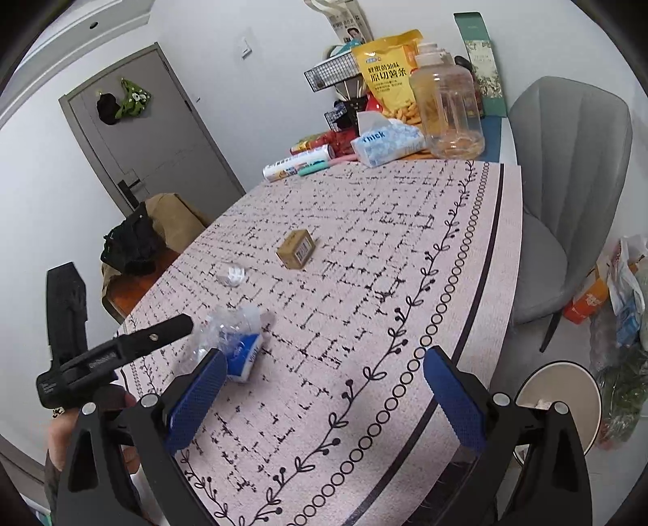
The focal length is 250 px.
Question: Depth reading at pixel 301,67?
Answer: Approx. 808 mm

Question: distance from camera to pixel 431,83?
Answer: Approx. 294 mm

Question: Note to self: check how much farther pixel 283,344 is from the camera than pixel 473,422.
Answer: Approx. 184 mm

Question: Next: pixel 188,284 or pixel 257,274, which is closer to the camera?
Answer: Pixel 257,274

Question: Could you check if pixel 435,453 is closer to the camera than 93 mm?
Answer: No

